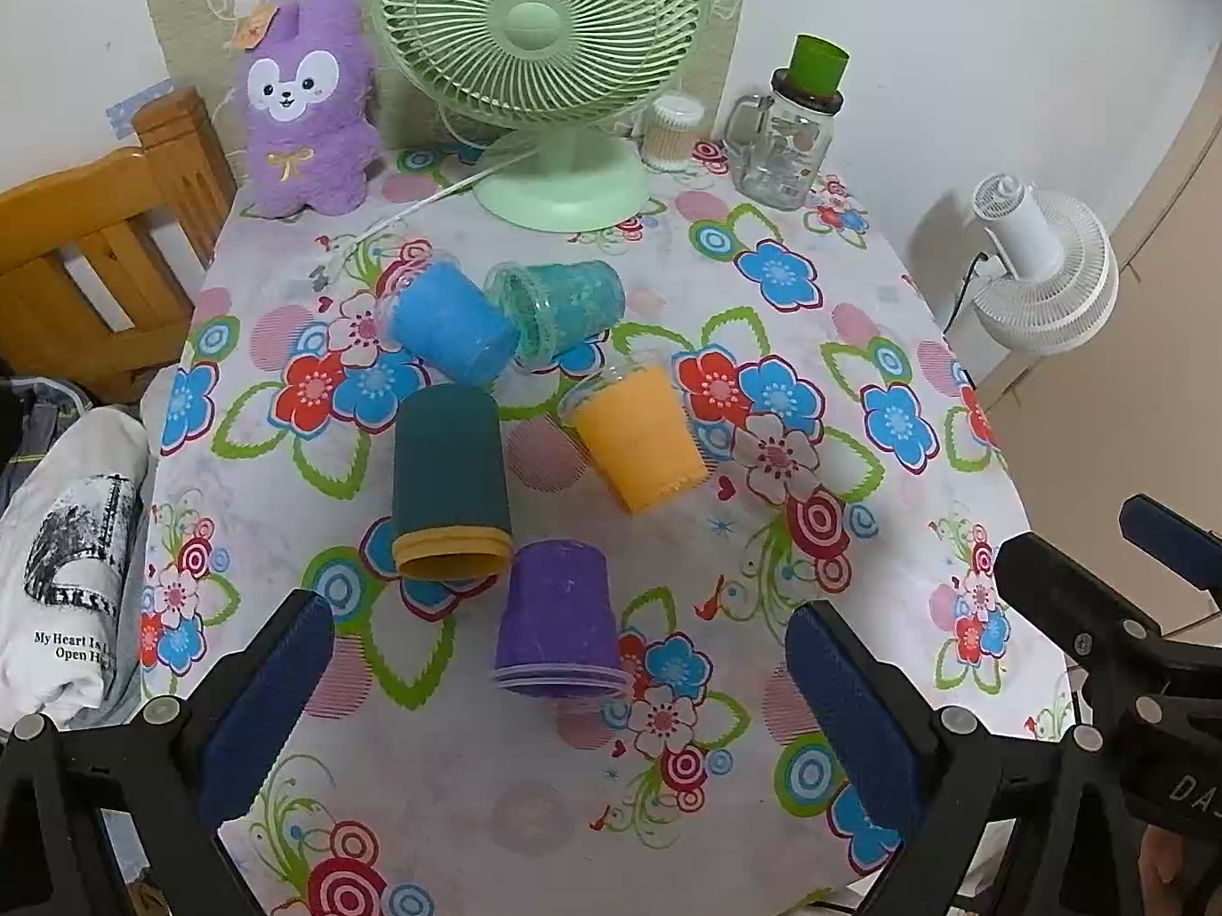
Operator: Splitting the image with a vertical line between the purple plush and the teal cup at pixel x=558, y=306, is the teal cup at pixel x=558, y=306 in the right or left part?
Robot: right
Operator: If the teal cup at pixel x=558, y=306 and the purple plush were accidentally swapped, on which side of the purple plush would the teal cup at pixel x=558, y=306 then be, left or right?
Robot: left
